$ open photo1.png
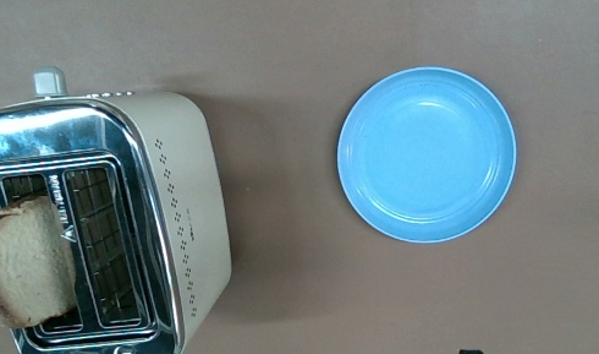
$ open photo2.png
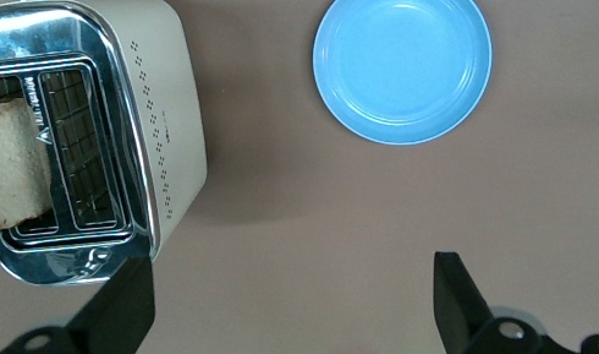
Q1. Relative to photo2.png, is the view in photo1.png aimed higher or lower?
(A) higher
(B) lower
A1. A

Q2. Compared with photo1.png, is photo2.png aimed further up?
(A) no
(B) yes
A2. A

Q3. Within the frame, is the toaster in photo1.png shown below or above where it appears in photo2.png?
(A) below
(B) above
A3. A

